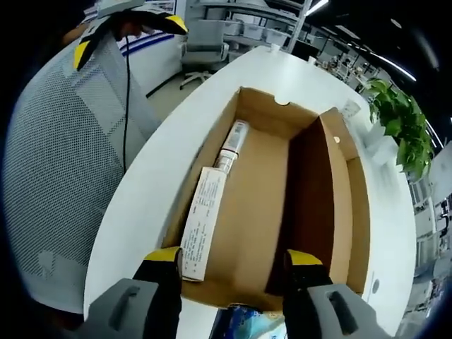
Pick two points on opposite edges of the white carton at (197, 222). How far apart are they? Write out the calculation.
Physical span ≈ 2.7 cm
Edges: (186, 220), (214, 227)
Span in the image = √((214 − 186)² + (227 − 220)²) = 29 px
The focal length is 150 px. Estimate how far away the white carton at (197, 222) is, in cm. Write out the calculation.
Depth = focal length × physical span / span in the image = 150 × 2.7 / 29 = 14.0 cm
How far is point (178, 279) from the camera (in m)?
0.08
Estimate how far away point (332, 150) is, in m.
0.20
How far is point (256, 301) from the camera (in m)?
0.11
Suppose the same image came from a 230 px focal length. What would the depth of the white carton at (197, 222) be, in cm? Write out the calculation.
Depth = focal length × physical span / span in the image = 230 × 2.7 / 29 = 21.4 cm
